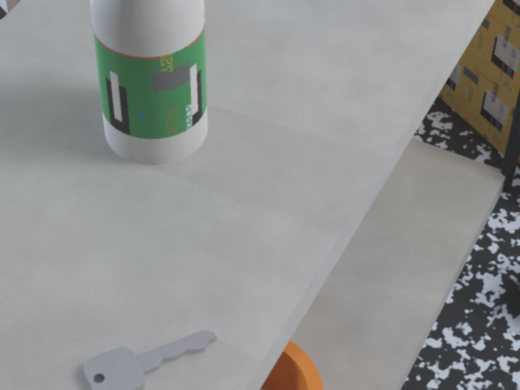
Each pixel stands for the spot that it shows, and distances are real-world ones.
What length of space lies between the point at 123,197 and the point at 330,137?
0.295 feet

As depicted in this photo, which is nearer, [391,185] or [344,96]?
[344,96]

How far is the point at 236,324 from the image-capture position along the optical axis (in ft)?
1.466

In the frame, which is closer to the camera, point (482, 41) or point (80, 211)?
point (80, 211)

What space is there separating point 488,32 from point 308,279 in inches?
17.50

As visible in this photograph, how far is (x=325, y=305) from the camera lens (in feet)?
2.593

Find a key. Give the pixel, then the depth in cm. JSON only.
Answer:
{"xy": [135, 368], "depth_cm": 42.9}

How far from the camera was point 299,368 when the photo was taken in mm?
702

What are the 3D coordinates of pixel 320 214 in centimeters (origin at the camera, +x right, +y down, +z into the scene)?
(2.4, 0.8, 48.3)

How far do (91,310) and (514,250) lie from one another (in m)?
0.459

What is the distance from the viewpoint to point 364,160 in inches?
19.79

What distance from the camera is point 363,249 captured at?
0.823 m

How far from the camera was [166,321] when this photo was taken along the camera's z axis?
1.468 ft

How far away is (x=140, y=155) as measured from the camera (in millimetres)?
496

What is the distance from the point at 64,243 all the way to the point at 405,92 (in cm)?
16.2

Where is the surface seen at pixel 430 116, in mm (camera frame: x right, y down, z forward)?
(128, -59, 932)

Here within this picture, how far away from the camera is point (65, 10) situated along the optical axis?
56.4 cm

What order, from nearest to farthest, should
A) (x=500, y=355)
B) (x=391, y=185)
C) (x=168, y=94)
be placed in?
(x=168, y=94)
(x=500, y=355)
(x=391, y=185)
